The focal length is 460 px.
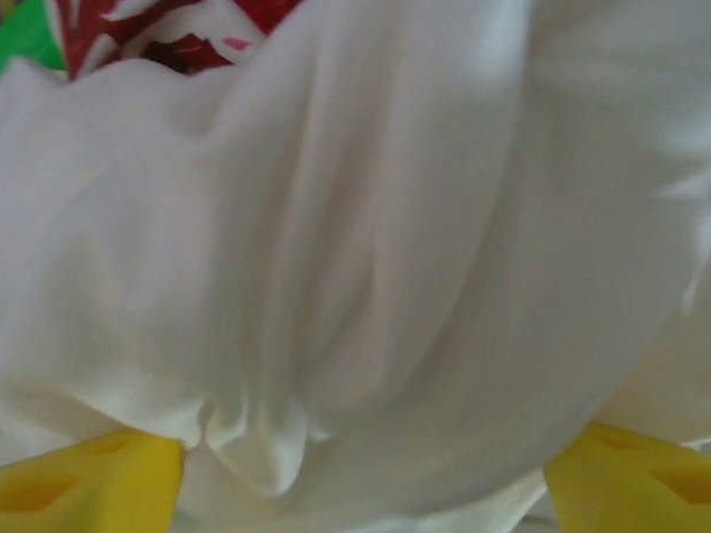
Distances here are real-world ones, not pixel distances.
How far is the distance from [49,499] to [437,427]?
6.3 cm

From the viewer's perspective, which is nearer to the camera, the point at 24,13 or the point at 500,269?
the point at 500,269

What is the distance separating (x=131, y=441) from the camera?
0.260 ft

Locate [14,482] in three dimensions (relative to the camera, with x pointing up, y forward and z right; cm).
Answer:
(-3.3, 6.9, -5.2)

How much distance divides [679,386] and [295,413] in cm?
6.5

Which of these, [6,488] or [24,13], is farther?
[24,13]

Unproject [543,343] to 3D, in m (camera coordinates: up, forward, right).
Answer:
(-0.012, 0.072, 0.030)

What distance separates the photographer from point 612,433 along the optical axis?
80 millimetres

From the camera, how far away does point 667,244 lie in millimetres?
69

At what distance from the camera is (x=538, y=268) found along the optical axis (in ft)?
0.231

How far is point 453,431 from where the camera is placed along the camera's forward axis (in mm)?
76

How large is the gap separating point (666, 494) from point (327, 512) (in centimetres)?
5.5

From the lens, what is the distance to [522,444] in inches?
2.91

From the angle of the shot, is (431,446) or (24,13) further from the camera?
(24,13)

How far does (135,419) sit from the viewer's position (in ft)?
0.250

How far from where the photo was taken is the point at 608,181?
0.070m

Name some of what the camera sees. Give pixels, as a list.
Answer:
- red graphic [185,27]

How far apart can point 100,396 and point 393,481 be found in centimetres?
5.2
